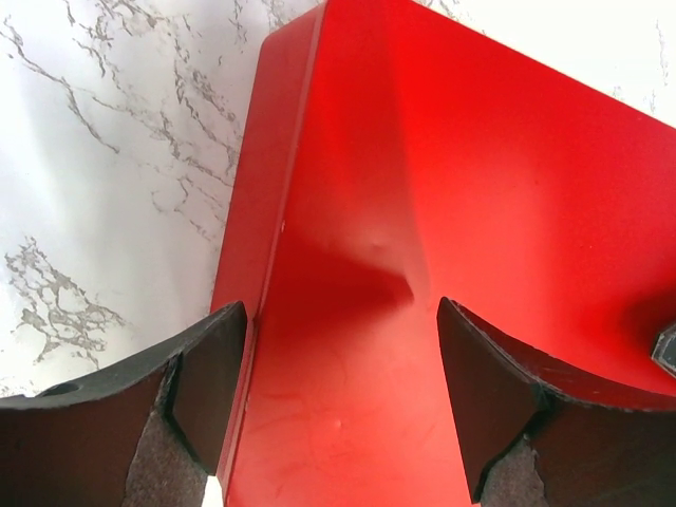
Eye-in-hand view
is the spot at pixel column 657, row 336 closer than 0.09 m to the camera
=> no
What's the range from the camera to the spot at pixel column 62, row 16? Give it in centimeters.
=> It's roughly 14.5 cm from the lens.
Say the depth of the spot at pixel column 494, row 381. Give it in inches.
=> About 3.6 in from the camera.
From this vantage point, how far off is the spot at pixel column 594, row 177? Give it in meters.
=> It's about 0.171 m away.
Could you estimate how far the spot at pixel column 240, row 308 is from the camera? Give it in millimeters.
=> Around 140 mm.
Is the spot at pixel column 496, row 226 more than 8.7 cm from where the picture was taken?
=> yes
